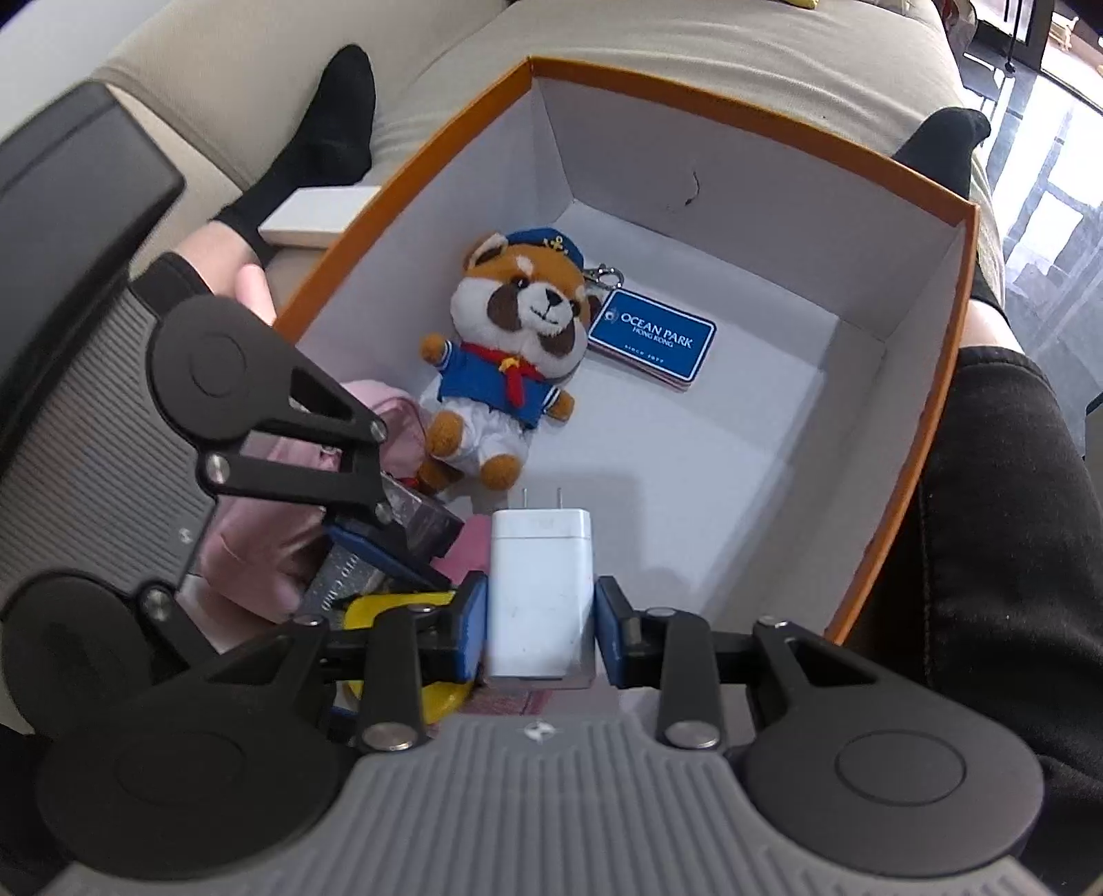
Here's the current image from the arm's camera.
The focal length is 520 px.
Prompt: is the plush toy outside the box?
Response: no, the plush toy is inside the box.

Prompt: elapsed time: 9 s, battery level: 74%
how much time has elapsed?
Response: 9 seconds have elapsed.

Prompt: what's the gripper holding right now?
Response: a white plug-in charger

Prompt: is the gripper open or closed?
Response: closed on an object

